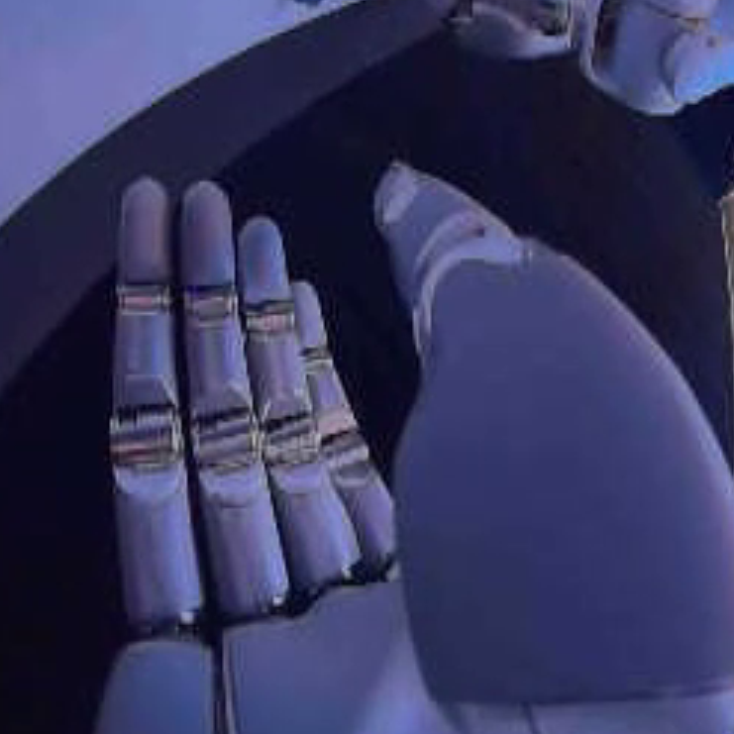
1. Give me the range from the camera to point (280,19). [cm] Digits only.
23.3
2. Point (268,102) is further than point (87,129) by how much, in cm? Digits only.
15.7
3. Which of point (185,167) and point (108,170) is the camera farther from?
point (185,167)
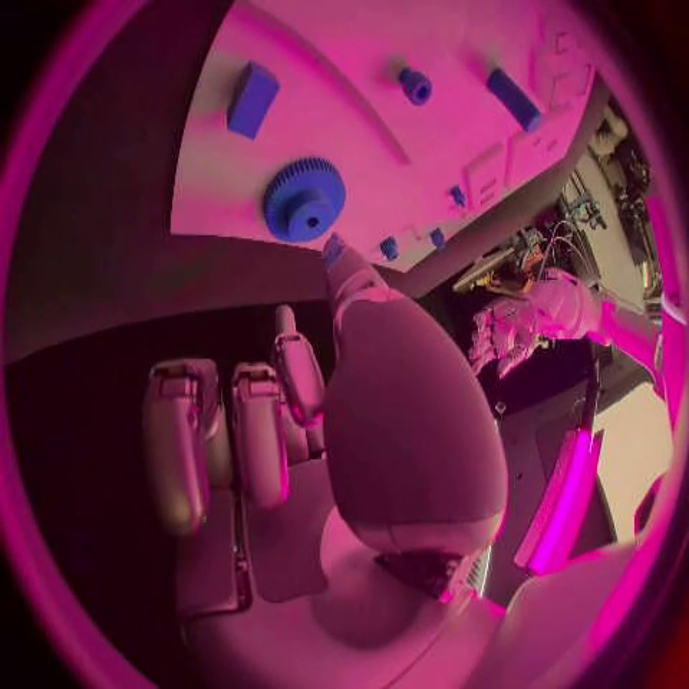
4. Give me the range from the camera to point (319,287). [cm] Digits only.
29.7
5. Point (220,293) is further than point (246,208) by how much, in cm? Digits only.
6.9
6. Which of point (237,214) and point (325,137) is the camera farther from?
point (237,214)
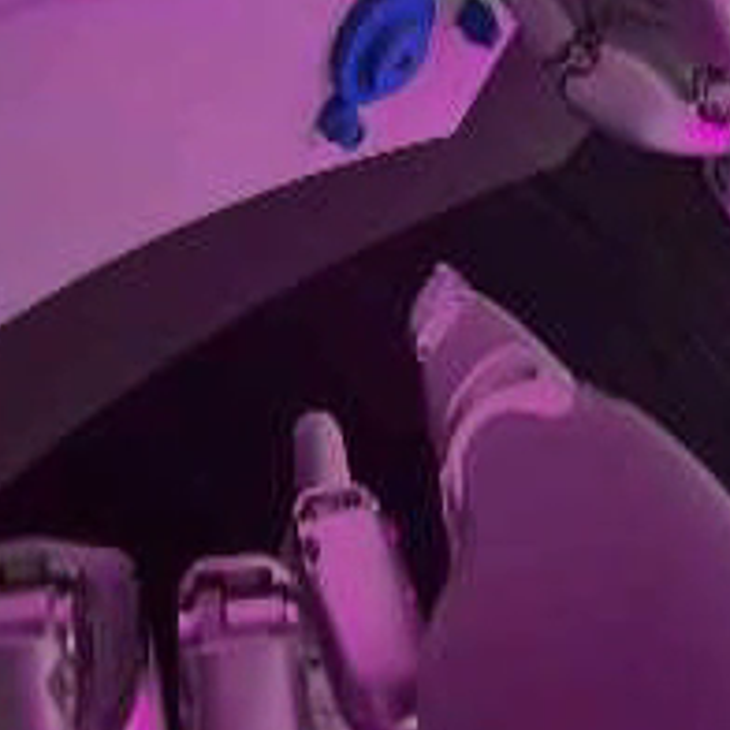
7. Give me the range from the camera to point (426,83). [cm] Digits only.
32.4
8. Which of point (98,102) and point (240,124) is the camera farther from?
point (240,124)
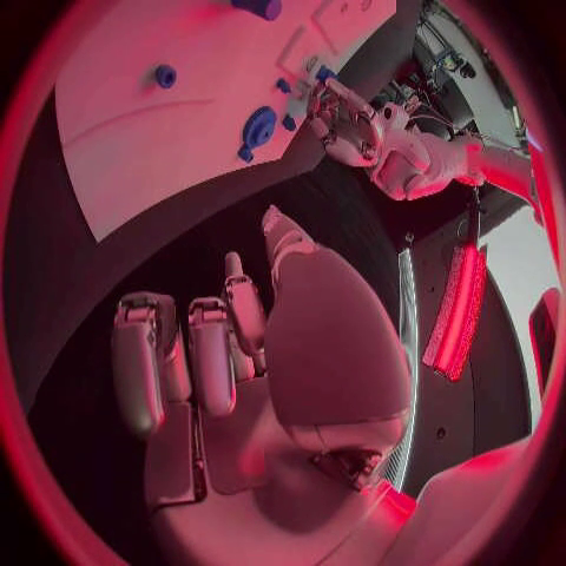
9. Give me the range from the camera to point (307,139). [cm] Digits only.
38.7
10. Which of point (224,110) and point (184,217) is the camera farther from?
point (184,217)
